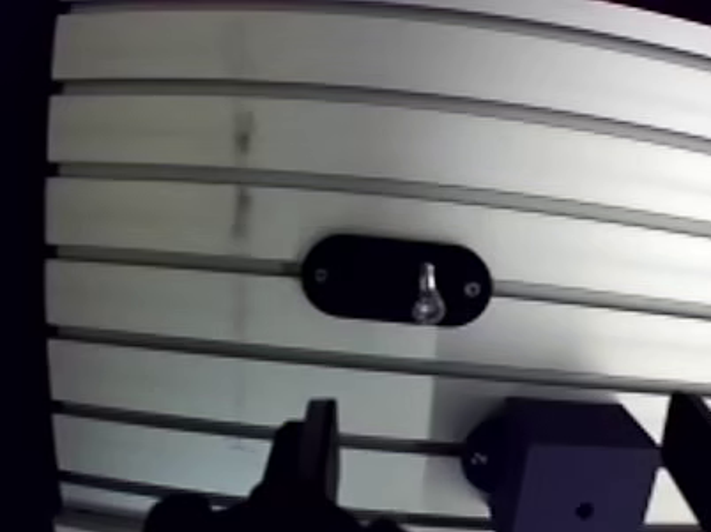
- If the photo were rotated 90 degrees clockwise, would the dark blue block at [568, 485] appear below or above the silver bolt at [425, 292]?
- below
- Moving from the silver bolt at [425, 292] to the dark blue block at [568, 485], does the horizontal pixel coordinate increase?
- yes
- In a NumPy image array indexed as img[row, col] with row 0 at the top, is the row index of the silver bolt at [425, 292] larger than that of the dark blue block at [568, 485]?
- no
